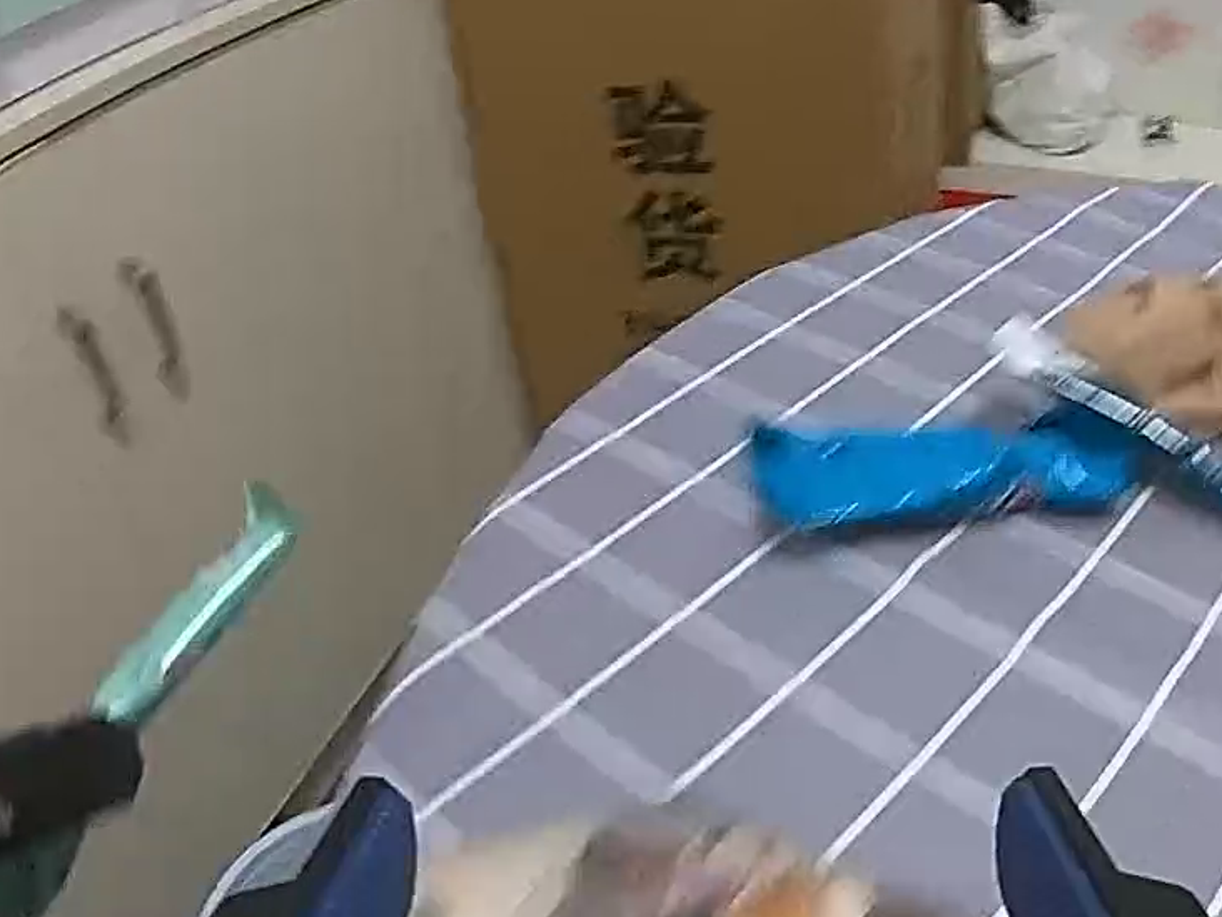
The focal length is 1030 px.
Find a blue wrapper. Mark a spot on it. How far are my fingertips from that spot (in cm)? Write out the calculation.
Where the fingertips would meet: at (712, 807), depth ≈ 12.9 cm
Blue wrapper: at (887, 476), depth ≈ 25.0 cm
Forward = object depth - fingertip depth = 25.0 - 12.9 = 12.1 cm
Right of the fingertips ≈ 4.4 cm
Down from the fingertips ≈ -4.8 cm
Total distance = sqrt(forward^2 + right^2 + down^2) = sqrt(12.1^2 + 4.4^2 + (-4.8)^2) = 13.7 cm
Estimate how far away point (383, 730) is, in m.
0.218
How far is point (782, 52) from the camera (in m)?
0.872
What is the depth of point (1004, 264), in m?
0.359
